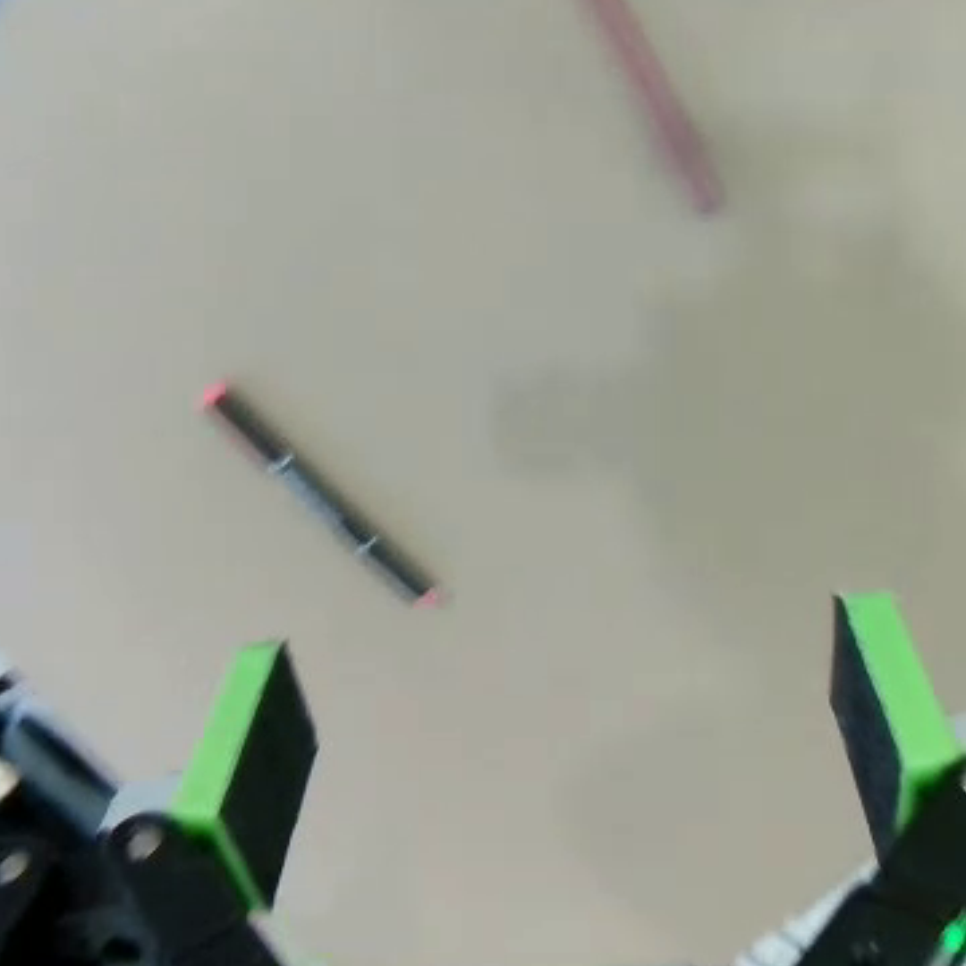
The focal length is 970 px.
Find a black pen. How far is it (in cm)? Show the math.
Pixel: (317, 497)
Opposite edges: (208, 389), (432, 605)
Size in pixels = sqrt((432 - 208)**2 + (605 - 389)**2) = 311 px
True size ~ 14.1 cm
Depth = focal length * true size / size in pixels = 970 * 14.1 / 311 = 44.0 cm
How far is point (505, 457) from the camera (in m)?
0.406
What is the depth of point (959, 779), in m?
0.100
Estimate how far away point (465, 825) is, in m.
0.436
